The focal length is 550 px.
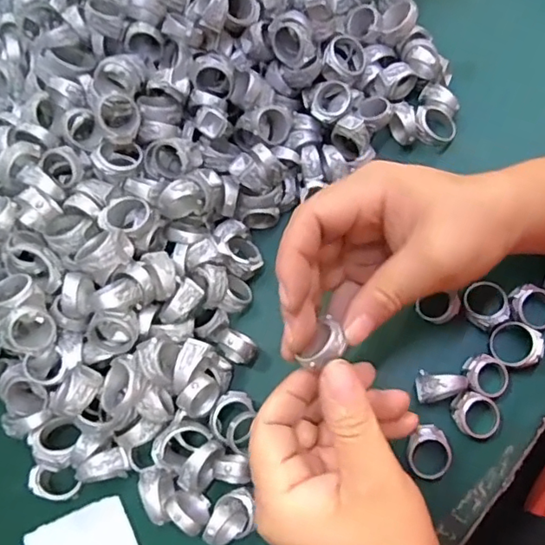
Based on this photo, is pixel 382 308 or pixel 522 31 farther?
pixel 522 31

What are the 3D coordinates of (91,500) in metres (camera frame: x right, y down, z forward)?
(-0.098, 0.129, 0.323)

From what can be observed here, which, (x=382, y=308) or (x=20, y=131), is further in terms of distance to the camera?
(x=20, y=131)

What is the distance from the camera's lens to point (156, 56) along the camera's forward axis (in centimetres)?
36.5

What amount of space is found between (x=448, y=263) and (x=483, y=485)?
5.32 inches

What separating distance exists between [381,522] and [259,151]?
0.213 m

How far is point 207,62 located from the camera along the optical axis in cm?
34.5

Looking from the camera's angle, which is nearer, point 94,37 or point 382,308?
point 382,308

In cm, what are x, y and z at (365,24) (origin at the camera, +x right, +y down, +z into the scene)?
(6.4, -16.3, 36.6)

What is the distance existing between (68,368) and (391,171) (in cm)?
19.9

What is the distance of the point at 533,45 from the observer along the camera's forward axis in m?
0.364

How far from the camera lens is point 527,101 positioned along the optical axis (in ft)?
1.148

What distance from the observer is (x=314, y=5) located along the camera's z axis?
13.49 inches

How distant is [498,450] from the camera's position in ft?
0.937

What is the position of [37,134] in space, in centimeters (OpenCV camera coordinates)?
(-12.9, -7.7, 34.4)

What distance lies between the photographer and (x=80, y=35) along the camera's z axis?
1.194ft

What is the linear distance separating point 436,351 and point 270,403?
125 mm

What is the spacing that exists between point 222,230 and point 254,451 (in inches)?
5.91

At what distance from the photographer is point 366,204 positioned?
0.238 metres

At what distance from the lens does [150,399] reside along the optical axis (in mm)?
298

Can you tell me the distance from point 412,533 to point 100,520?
7.41 inches
